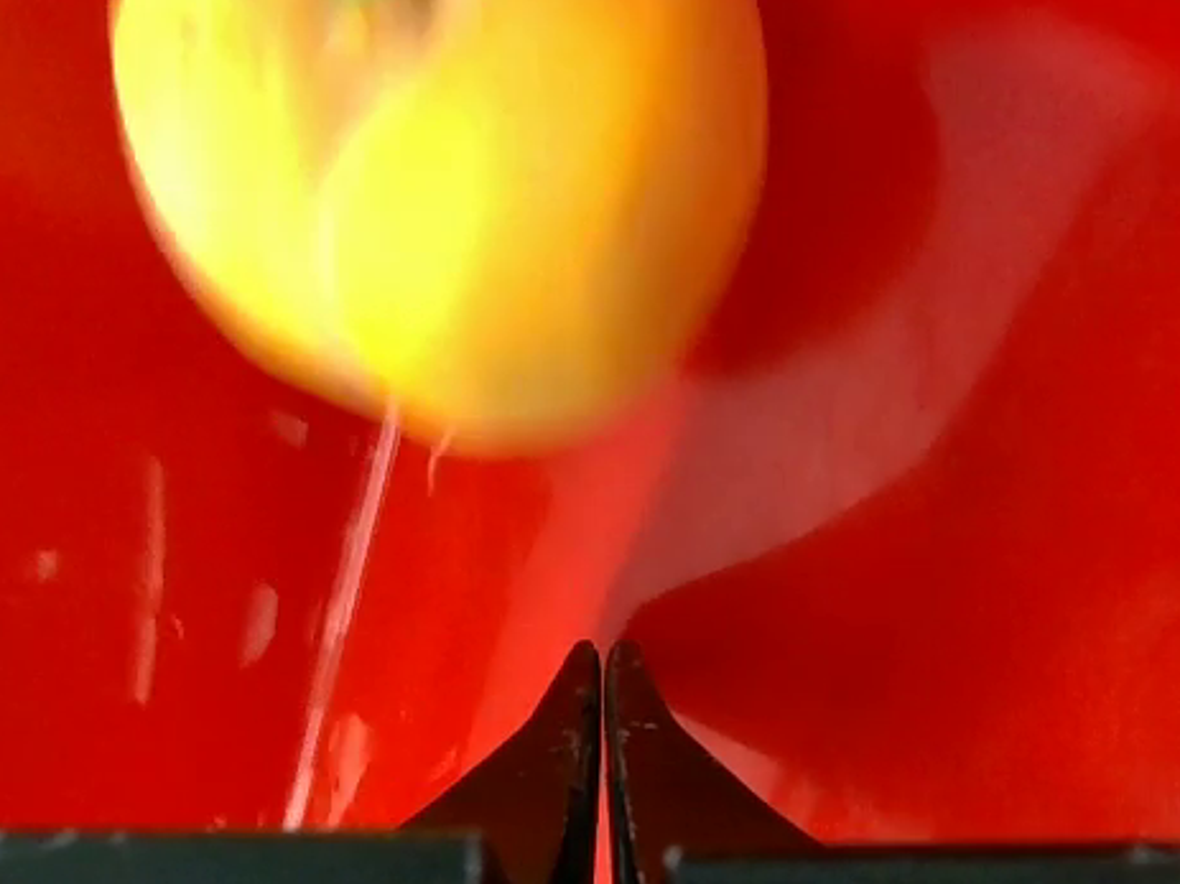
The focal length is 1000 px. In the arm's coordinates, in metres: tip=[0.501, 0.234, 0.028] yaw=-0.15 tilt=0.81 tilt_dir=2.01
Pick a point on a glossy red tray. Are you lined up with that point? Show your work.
Glossy red tray: at (1007, 531)
Where the gripper would land, going straight down: (596, 643)
Error right in the picture: about 0.057 m
Error up in the picture: about 0.024 m
Picture right, in the arm's axes = (cos(yaw), sin(yaw)) = (cos(-0.15), sin(-0.15)) = (0.989, -0.149)
Picture up, in the arm's axes = (-sin(yaw), cos(yaw)) = (0.149, 0.989)
Move = error right * picture right + error up * picture up = 0.057 * (0.989, -0.149) + 0.024 * (0.149, 0.989) = (0.060, 0.015) m
New position = tip + move = (0.501, 0.234) + (0.060, 0.015) = (0.561, 0.249) m
Length of the move = sqrt(0.060^2 + 0.015^2) = 0.062 m
Lined up (within 0.02 m)? 0.062 >= 0.02, so no
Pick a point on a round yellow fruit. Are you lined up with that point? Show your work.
Round yellow fruit: at (447, 161)
Where the gripper would land, going straight down: (596, 643)
Error right in the picture: about 0.018 m, ignoring height (the point only appears left of the landing spot because of the viewpoint)
Error up in the picture: about 0.061 m
Picture right, in the arm's axes = (cos(yaw), sin(yaw)) = (cos(-0.15), sin(-0.15)) = (0.989, -0.149)
Picture up, in the arm's axes = (-sin(yaw), cos(yaw)) = (0.149, 0.989)
Move = error right * picture right + error up * picture up = 0.018 * (0.989, -0.149) + 0.061 * (0.149, 0.989) = (0.027, 0.058) m
New position = tip + move = (0.501, 0.234) + (0.027, 0.058) = (0.528, 0.292) m
Length of the move = sqrt(0.027^2 + 0.058^2) = 0.064 m
Lined up (within 0.02 m)? 0.064 >= 0.02, so no
